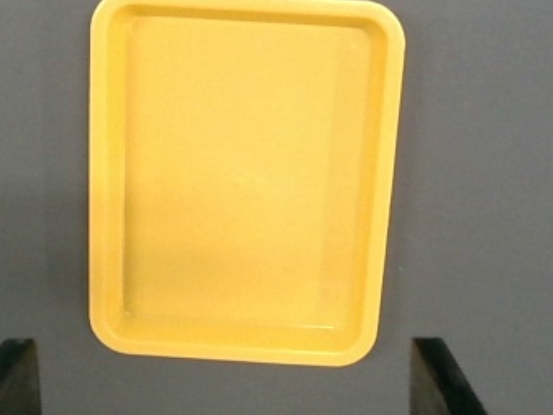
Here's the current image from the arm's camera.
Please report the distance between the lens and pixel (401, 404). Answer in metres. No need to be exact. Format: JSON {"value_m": 0.65}
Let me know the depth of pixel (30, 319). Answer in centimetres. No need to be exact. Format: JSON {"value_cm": 63}
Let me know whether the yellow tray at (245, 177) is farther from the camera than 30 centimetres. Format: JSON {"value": true}
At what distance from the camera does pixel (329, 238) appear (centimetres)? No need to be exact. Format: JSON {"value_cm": 60}
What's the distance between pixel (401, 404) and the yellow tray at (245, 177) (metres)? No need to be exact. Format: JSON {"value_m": 0.28}
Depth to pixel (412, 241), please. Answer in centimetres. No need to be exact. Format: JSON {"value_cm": 60}
